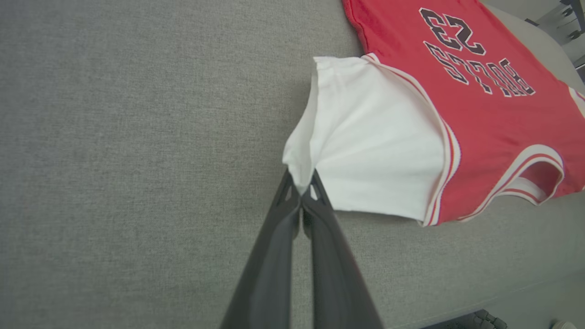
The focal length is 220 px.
Prompt: Depth-wise, the surface at (226, 136) or the surface at (517, 225): which comes first? Answer in a sentence.
Response: Looking at the surface at (226, 136) and the surface at (517, 225), the camera sits closer to the surface at (226, 136).

Prompt: If I drew a straight line from the surface at (517, 225) to the surface at (167, 153), how long would it be? Answer in a sentence.
Response: The segment joining the surface at (517, 225) and the surface at (167, 153) has a length of 36.0 cm.

Prompt: Depth estimate for the surface at (479, 241), please. Answer in a sentence.
Response: In camera coordinates, the surface at (479, 241) has a depth of 21.9 cm.

Prompt: Please tell me the depth of the surface at (146, 87) as seen from the camera. Answer in a sentence.
Response: The surface at (146, 87) lies at roughly 16.5 cm from the camera.

Prompt: Range to the surface at (354, 127)? Answer in a sentence.
Response: From the viewpoint of this photo, the surface at (354, 127) is 14.0 cm away.

Prompt: What depth would a depth sensor at the camera report for the surface at (394, 201)? Answer in a sentence.
Response: Relative to the camera, the surface at (394, 201) sits at a depth of 15.5 cm.

